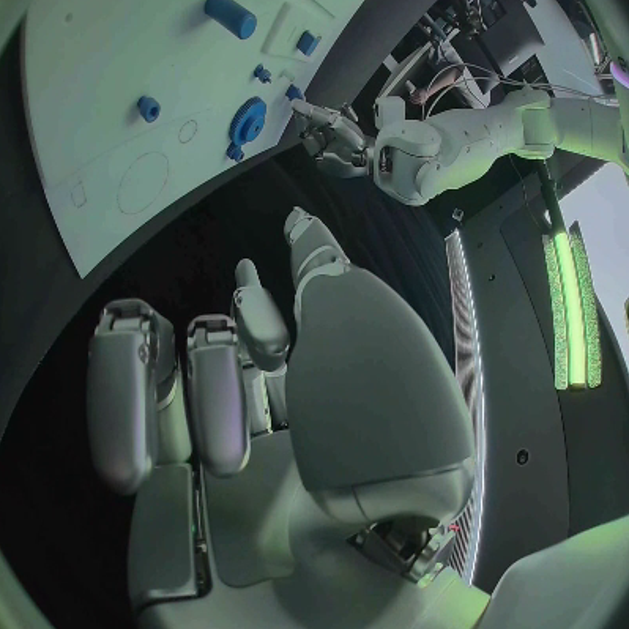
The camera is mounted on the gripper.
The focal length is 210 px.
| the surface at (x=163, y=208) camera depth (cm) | 21 |
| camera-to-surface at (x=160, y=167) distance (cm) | 16 |
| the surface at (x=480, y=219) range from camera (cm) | 206 |
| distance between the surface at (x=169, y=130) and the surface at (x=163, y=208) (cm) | 9 |
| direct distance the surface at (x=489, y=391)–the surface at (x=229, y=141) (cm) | 161 |
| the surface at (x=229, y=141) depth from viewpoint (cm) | 24 |
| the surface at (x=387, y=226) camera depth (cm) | 128 |
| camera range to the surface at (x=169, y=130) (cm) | 14 |
